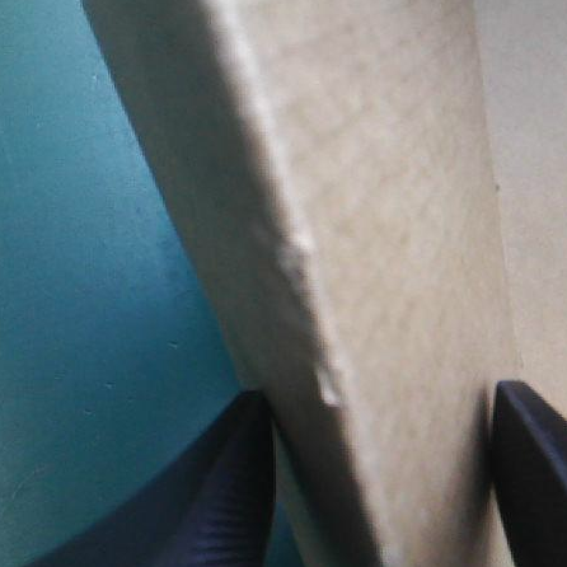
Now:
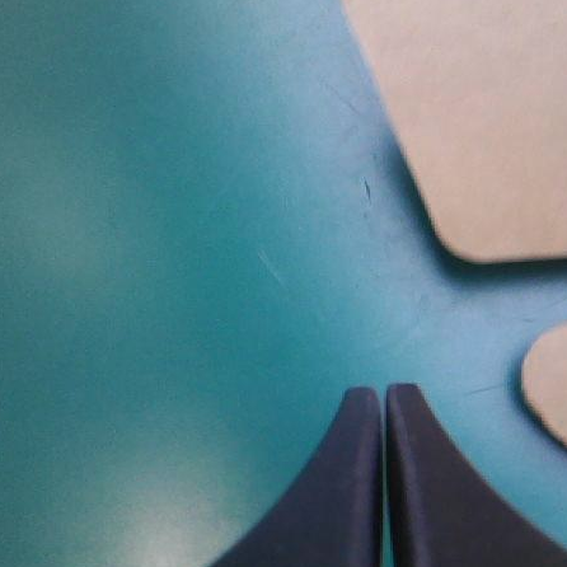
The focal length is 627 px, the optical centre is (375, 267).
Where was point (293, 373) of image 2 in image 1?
out of view
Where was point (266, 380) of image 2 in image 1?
out of view
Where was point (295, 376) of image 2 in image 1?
out of view
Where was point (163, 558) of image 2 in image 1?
out of view
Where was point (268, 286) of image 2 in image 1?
out of view
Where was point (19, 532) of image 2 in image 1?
out of view
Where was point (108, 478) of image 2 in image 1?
out of view
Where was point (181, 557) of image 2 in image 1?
out of view
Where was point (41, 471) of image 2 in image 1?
out of view
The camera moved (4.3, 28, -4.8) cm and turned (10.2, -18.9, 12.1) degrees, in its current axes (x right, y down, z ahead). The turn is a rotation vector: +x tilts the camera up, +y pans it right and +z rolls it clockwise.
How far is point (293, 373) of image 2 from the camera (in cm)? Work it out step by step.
In image 1: out of view, so can't triangulate
Estimated depth ≈ 26.1 cm
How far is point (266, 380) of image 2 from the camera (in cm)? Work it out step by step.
In image 1: out of view, so can't triangulate
Estimated depth ≈ 26.1 cm
